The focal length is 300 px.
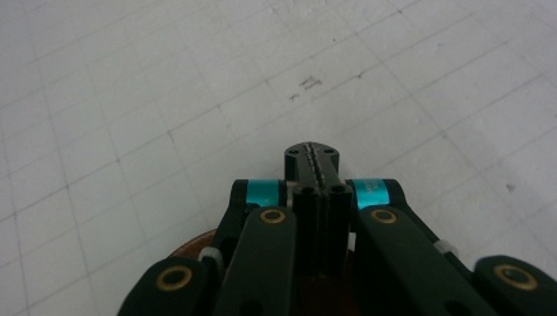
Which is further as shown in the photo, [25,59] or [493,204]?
[25,59]

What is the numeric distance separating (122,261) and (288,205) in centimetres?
7.5

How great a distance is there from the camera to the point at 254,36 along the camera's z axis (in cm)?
14.2

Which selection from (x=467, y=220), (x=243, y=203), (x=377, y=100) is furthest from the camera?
(x=377, y=100)

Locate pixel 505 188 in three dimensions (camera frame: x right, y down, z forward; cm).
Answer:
(7.9, 1.1, 10.3)

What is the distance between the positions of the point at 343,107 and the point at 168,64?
8.5 centimetres

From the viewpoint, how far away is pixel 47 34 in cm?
16.1

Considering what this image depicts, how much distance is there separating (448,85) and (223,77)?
0.096m

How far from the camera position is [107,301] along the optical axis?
0.346 feet

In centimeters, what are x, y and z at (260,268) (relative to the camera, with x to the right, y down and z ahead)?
(-0.3, 1.9, 5.1)

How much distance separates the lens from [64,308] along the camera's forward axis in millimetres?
107

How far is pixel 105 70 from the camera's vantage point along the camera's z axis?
0.478ft

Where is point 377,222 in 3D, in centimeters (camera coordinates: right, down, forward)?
(2.1, 1.4, 6.4)

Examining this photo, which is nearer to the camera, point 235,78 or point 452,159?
point 452,159

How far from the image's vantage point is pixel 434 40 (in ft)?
0.423

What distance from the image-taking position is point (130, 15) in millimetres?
158

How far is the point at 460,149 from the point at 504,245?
3.5 cm

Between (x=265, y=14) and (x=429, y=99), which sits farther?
(x=265, y=14)

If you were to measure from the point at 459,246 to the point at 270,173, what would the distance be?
0.228 ft

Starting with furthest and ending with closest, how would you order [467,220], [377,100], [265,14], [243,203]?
[265,14], [377,100], [467,220], [243,203]

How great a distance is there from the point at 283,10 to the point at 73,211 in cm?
13.1

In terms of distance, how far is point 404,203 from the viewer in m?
0.074

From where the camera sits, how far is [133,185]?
121mm
